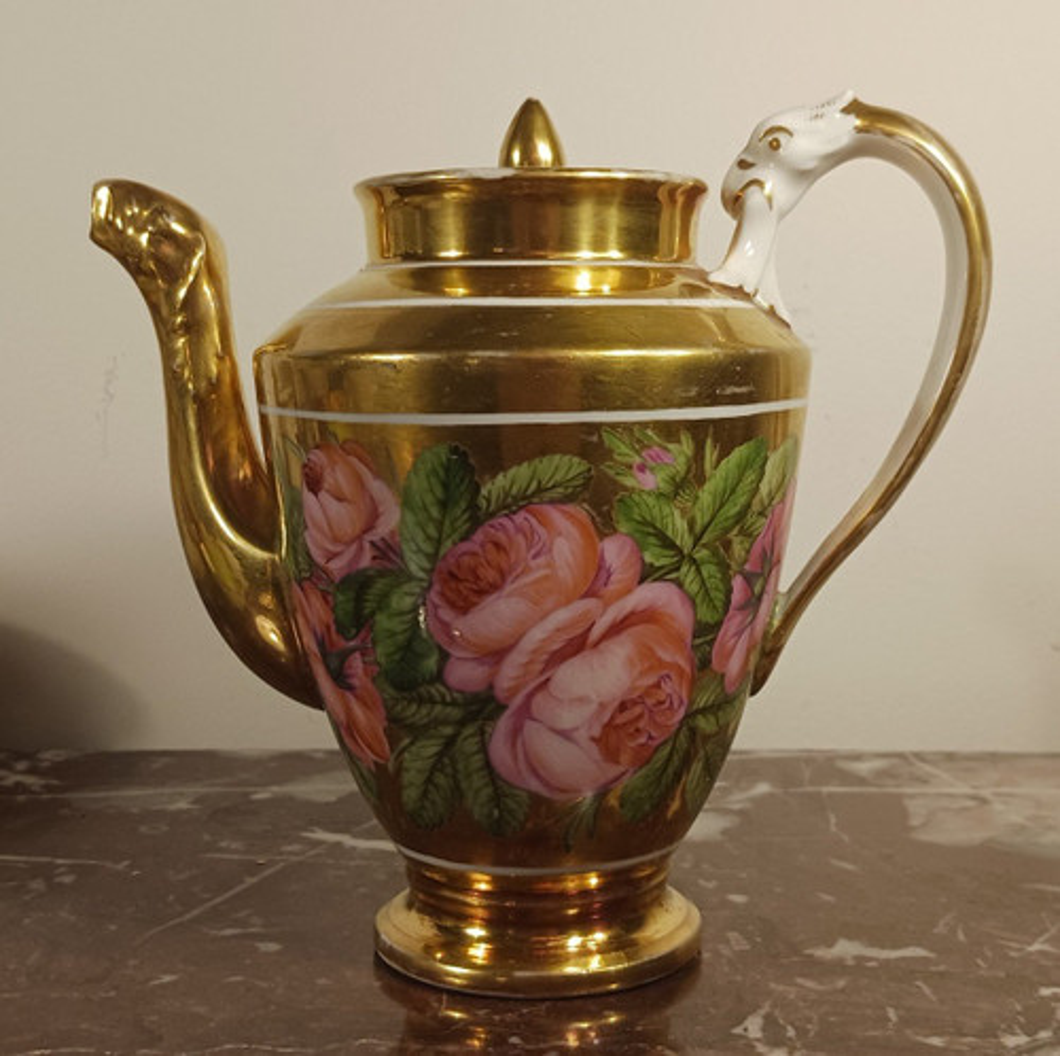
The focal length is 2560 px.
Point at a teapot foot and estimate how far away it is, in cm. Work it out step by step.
Location: (537, 927)
Opposite edges: (376, 931), (698, 927)
Size in pixels = sqrt((698 - 376)^2 + (931 - 927)^2) = 322 px
True size: about 8.2 cm
Distance from the camera = focal length * true size / size in pixels = 2560 * 8.2 / 322 = 65.2 cm
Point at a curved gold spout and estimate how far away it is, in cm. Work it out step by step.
Location: (206, 427)
Opposite edges: (143, 185), (287, 694)
Size in pixels = sqrt((287 - 143)^2 + (694 - 185)^2) = 529 px
True size: about 13.8 cm
Distance from the camera = focal length * true size / size in pixels = 2560 * 13.8 / 529 = 66.8 cm
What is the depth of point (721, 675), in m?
0.641
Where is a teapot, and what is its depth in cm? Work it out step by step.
Location: (531, 514)
Opposite edges: (442, 984), (601, 170)
Size in pixels = sqrt((601 - 442)^2 + (984 - 170)^2) = 829 px
True size: about 20.3 cm
Distance from the camera = focal length * true size / size in pixels = 2560 * 20.3 / 829 = 62.7 cm
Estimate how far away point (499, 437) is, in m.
0.598
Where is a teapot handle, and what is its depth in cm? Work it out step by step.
Location: (961, 314)
Opposite edges: (762, 683), (851, 94)
Size in pixels = sqrt((851 - 762)^2 + (683 - 94)^2) = 596 px
True size: about 15.4 cm
Distance from the camera = focal length * true size / size in pixels = 2560 * 15.4 / 596 = 66.1 cm
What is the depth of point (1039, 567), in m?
0.890
